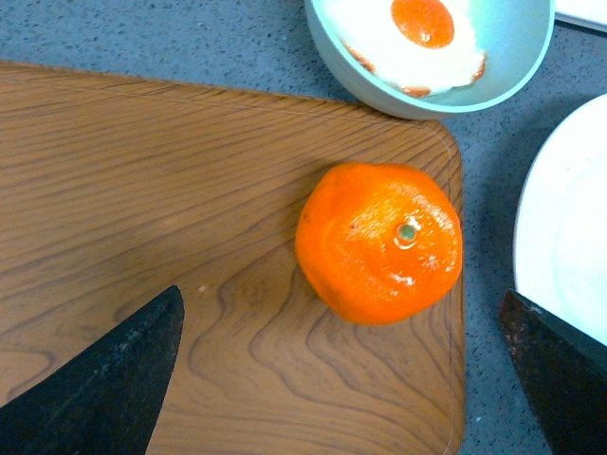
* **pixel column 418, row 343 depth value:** 20 cm
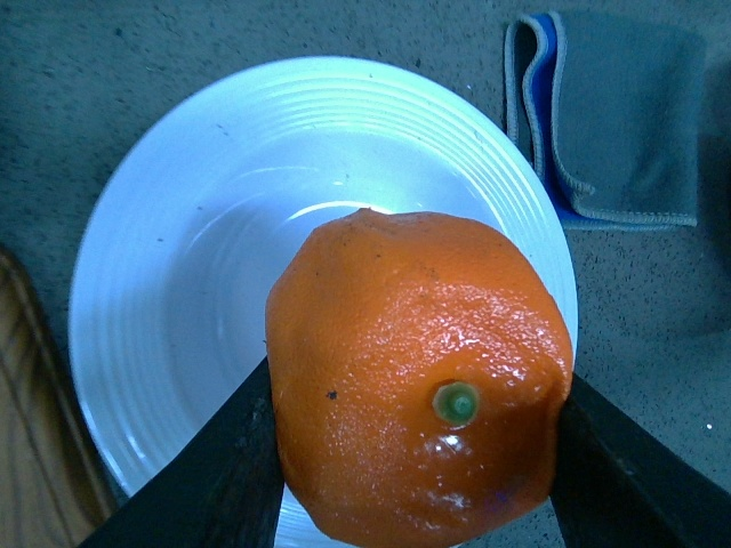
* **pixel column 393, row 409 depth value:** 8 cm
